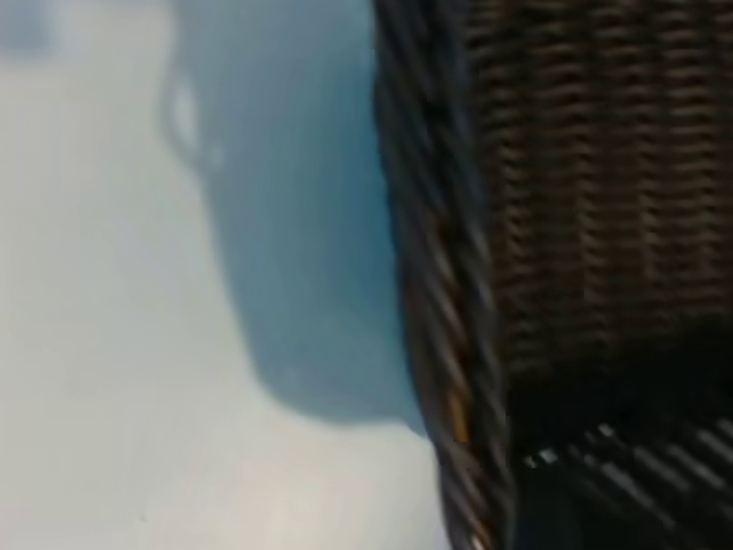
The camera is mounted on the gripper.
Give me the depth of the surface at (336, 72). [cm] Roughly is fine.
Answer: 19 cm
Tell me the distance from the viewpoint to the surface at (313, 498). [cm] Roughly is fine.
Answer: 21 cm
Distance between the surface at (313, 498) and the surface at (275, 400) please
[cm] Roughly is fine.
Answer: 3 cm
